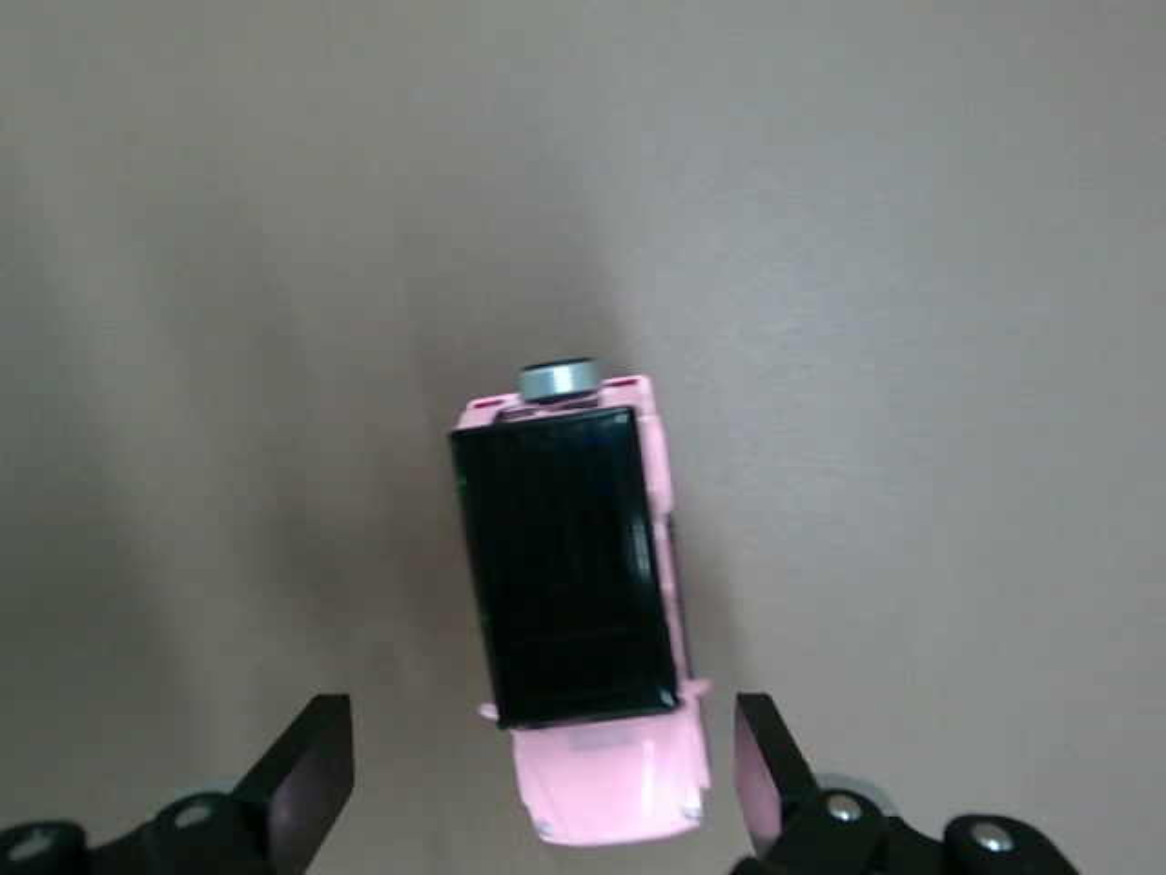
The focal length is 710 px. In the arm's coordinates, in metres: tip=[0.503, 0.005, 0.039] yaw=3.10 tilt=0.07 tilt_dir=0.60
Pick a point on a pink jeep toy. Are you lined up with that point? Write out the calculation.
Pink jeep toy: pixel (587, 629)
Spot straight below the gripper: (544, 711)
Offset right in the image ≈ 0.010 m
Offset up in the image ≈ 0.020 m
Image right, in the arm's axes = (cos(yaw), sin(yaw)) = (cos(3.10), sin(3.10)) = (-0.999, 0.042)
Image up, in the arm's axes = (-sin(yaw), cos(yaw)) = (-0.042, -0.999)
Move = offset right * image right + offset up * image up = 0.010 * (-0.999, 0.042) + 0.020 * (-0.042, -0.999) = (-0.011, -0.020) m
Target = tip + move = (0.503, 0.005) + (-0.011, -0.020) = (0.492, -0.015) m
Length of the move = sqrt((-0.011)^2 + (-0.020)^2) = 0.023 m
Lined up (within 0.02 m)? 0.023 >= 0.02, so no
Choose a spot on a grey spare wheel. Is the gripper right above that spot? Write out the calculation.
Grey spare wheel: pixel (558, 378)
Spot straight below the gripper: (544, 711)
Offset right in the image ≈ 0.004 m
Offset up in the image ≈ 0.077 m
Image right, in the arm's axes = (cos(yaw), sin(yaw)) = (cos(3.10), sin(3.10)) = (-0.999, 0.042)
Image up, in the arm's axes = (-sin(yaw), cos(yaw)) = (-0.042, -0.999)
Move = offset right * image right + offset up * image up = 0.004 * (-0.999, 0.042) + 0.077 * (-0.042, -0.999) = (-0.007, -0.077) m
Target = tip + move = (0.503, 0.005) + (-0.007, -0.077) = (0.496, -0.072) m
Length of the move = sqrt((-0.007)^2 + (-0.077)^2) = 0.077 m
Lined up (within 0.02 m)? 0.077 >= 0.02, so no
